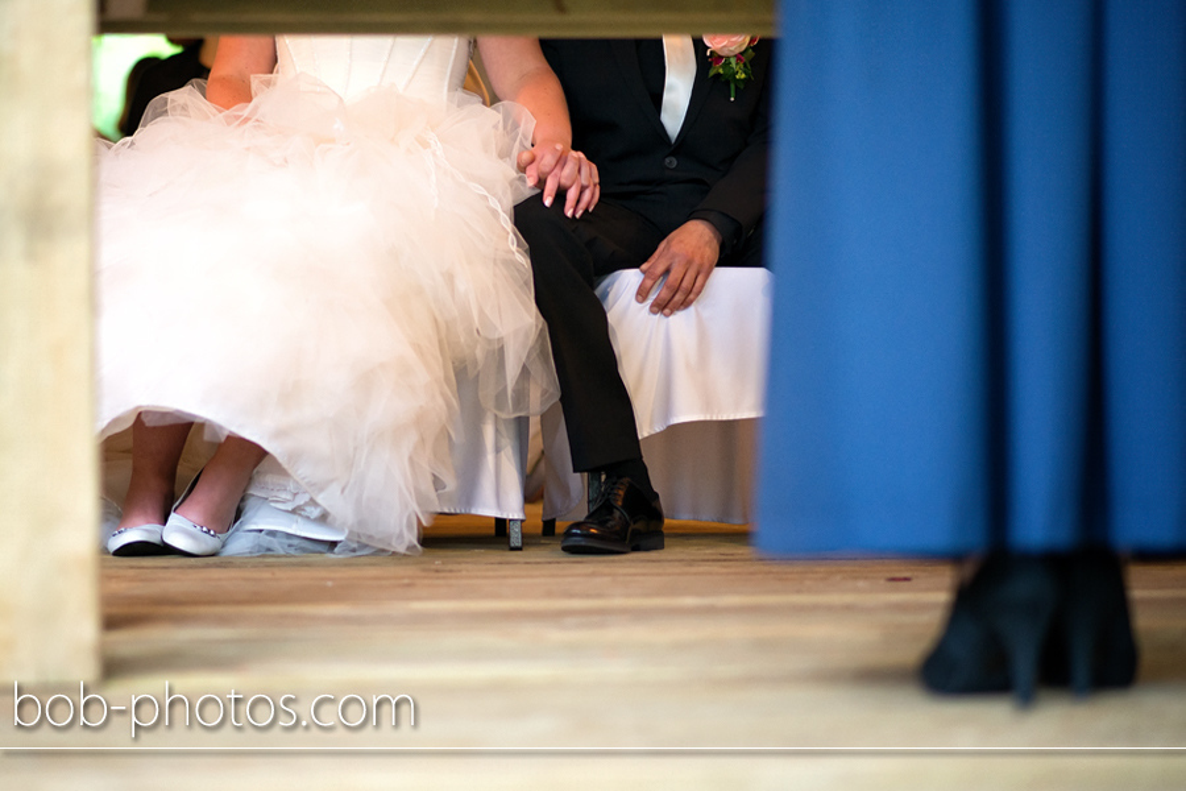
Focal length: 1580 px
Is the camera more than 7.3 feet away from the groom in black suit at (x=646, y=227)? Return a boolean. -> true
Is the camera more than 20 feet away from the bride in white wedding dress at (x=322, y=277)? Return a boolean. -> false
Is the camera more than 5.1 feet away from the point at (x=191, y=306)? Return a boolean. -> true
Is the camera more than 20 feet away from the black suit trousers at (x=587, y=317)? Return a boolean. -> false
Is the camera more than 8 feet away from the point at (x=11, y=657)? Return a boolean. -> false
